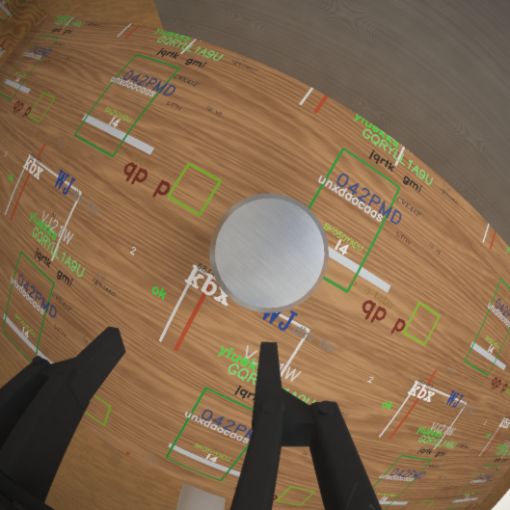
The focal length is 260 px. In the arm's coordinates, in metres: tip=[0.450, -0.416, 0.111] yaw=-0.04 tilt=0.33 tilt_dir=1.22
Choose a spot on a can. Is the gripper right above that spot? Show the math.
Can: at (269, 253)
Spot straight below the gripper: (225, 292)
Error right in the picture: about 0.037 m
Error up in the picture: about 0.041 m
Picture right, in the arm's axes = (cos(yaw), sin(yaw)) = (cos(-0.04), sin(-0.04)) = (0.999, -0.040)
Picture up, in the arm's axes = (-sin(yaw), cos(yaw)) = (0.040, 0.999)
Move = error right * picture right + error up * picture up = 0.037 * (0.999, -0.040) + 0.041 * (0.040, 0.999) = (0.039, 0.039) m
Goal = tip + move = (0.450, -0.416) + (0.039, 0.039) = (0.489, -0.377) m
Length of the move = sqrt(0.039^2 + 0.039^2) = 0.055 m
Lined up (within 0.02 m)? 0.055 >= 0.02, so no
